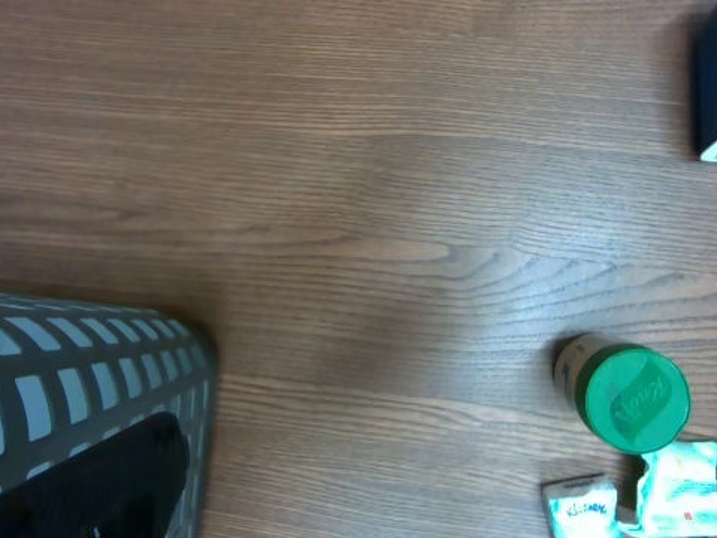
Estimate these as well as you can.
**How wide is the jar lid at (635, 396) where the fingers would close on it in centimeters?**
6.4

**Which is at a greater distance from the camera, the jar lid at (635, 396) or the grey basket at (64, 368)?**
jar lid

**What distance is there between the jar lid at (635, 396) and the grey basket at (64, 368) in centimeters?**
29.8

